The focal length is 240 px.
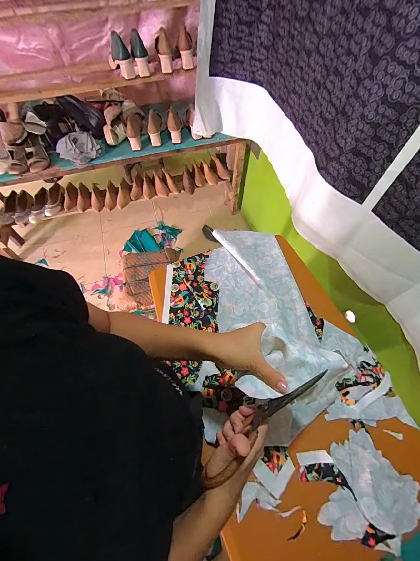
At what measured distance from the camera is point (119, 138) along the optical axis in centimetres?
119.5

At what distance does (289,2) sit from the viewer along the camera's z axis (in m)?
0.801

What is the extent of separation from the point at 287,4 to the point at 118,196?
118.2 centimetres

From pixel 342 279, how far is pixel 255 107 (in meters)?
0.924

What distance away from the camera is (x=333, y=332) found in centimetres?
62.9

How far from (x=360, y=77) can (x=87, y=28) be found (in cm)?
120.2

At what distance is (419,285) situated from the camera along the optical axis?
2.115ft

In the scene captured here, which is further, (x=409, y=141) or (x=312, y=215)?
(x=312, y=215)

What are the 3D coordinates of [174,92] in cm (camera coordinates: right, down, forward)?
(-20.7, -110.1, 138.8)

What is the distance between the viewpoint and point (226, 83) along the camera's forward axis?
110.4cm

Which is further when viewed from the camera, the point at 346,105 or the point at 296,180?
the point at 296,180

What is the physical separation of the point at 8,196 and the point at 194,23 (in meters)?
1.471

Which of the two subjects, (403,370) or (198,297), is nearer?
(198,297)

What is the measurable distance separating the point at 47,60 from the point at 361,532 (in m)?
2.000

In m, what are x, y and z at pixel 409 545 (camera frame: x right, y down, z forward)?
(0.434, 0.574, 0.514)

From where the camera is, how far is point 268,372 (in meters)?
0.302

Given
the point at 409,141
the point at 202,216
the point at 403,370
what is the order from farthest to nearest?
the point at 202,216, the point at 403,370, the point at 409,141

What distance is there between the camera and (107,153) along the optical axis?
1.141 m

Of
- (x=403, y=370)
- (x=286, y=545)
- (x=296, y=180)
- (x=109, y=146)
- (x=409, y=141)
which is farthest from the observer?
(x=109, y=146)

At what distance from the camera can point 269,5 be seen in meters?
0.917

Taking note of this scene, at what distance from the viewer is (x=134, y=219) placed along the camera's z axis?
1.822m

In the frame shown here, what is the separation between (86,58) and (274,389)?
1.758 m

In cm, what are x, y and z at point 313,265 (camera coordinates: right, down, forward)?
(47.2, -6.7, 108.3)
